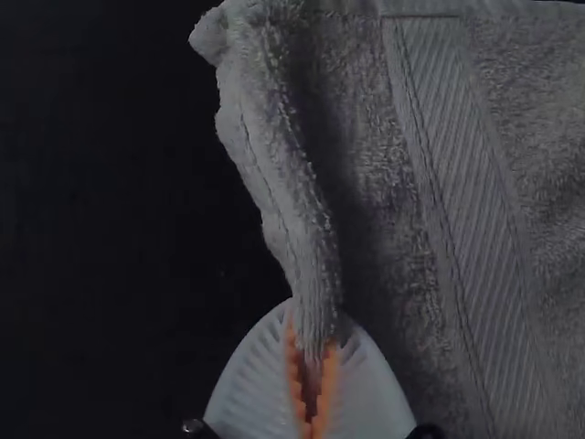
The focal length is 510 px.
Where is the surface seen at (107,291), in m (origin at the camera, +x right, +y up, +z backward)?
(-0.053, -0.016, -0.119)

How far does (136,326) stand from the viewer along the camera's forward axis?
0.118m

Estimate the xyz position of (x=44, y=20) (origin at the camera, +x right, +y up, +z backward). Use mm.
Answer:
(-93, 71, -134)

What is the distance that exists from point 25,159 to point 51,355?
5.7cm

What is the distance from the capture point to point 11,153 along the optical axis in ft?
0.404

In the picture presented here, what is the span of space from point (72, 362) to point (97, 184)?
0.160 ft

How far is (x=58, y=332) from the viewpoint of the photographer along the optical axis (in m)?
0.115

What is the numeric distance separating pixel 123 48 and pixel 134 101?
20 millimetres

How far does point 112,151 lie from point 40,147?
2.5 cm

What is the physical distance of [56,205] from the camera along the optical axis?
0.122 m

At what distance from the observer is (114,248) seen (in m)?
0.122

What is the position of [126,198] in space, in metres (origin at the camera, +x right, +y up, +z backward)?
(-0.050, 0.008, -0.125)

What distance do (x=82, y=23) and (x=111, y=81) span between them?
29mm

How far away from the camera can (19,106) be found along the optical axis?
0.416ft

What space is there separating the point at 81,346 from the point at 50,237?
0.031m

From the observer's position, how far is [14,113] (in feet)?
0.413

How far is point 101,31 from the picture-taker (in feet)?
0.443

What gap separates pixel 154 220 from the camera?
4.91 inches
